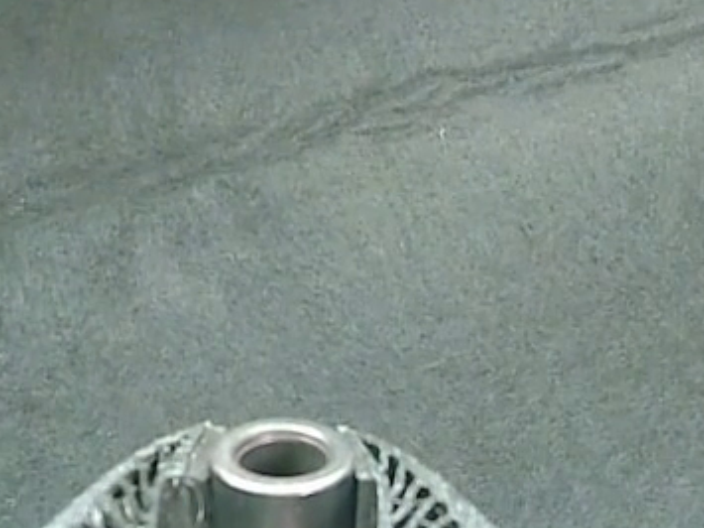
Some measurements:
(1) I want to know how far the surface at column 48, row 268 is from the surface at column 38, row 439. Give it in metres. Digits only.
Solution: 0.046
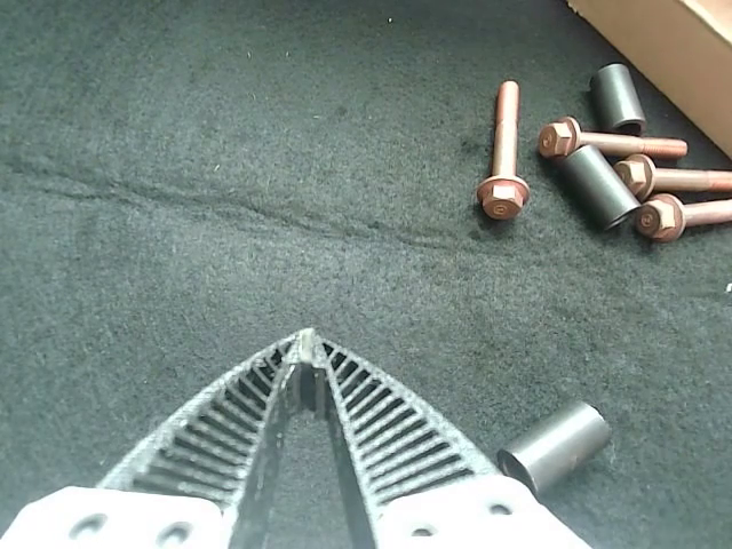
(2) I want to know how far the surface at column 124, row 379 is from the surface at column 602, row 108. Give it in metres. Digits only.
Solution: 0.230
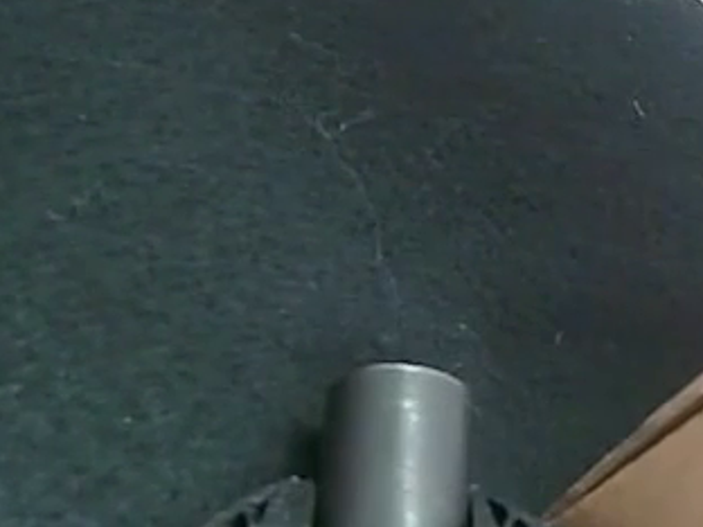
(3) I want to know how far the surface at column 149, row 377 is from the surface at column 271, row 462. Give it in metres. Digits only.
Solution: 0.020
